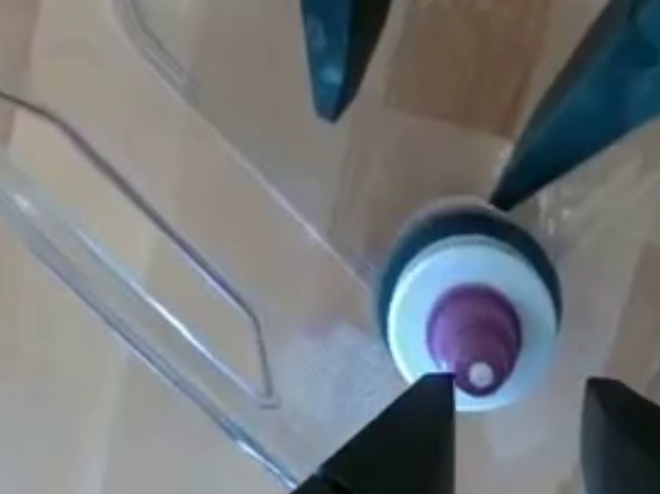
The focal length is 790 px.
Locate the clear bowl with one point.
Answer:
(115,298)

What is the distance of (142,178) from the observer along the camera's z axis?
0.227 metres

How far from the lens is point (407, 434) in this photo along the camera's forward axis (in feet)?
0.274

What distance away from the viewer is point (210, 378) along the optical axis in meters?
0.230

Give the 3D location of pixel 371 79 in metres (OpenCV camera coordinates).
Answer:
(0.012, -0.045, 0.215)

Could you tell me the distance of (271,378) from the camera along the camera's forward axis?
22.8cm

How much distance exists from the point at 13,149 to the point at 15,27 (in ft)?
0.105

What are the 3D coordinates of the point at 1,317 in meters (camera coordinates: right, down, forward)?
(-0.090, 0.020, 0.237)

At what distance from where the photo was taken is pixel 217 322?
8.99 inches

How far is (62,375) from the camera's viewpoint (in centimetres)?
23.6

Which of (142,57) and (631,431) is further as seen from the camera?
(142,57)

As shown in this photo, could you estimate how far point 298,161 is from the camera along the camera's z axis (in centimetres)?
22.0

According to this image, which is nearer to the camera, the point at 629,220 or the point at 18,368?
the point at 629,220

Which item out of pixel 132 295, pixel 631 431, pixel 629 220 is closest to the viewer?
pixel 631 431

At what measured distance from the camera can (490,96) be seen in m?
0.211

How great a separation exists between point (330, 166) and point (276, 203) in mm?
18

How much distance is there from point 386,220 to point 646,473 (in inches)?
5.79

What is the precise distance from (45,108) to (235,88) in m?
0.051
